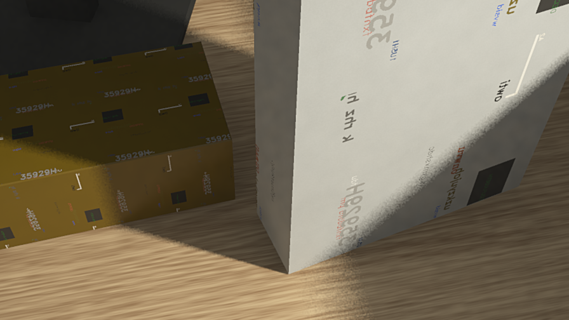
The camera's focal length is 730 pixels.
Point (266,140) vs point (252,204), which is nearer the lens? Tell me briefly.
Pretty sure it's point (266,140).
What is the distance between the camera and point (428,147)? Tell me briefly.
I'd estimate 45.1 centimeters.
I want the one farther from the camera, point (346,46) or point (261,209). Tell me briefly.
Looks like point (261,209).
At what distance from the camera does point (283,189) appear? Tell me briefly.
Point (283,189) sits about 44.0 centimeters away.
Point (333,47) and point (346,46): distance? Tell me briefly.
My estimate is 0.8 centimeters.
How far apart are point (252,204) and point (428,147) in real space, point to point? Tell me briefly.
Best guess: 14.4 centimeters.
What's the z-distance of point (333,47) from the camera? Tell me briefly.
34.8 centimeters from the camera.
